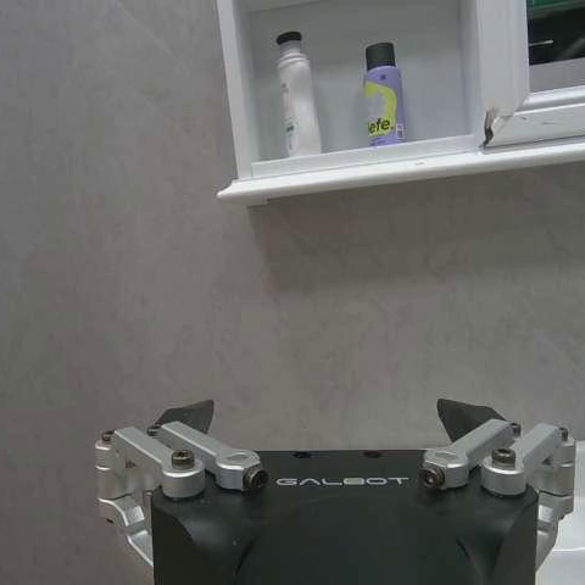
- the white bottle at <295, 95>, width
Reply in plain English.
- 38 millimetres wide.
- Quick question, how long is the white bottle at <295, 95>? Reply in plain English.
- About 134 millimetres, I think.
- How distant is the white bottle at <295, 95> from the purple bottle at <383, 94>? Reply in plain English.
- Close to 102 millimetres.
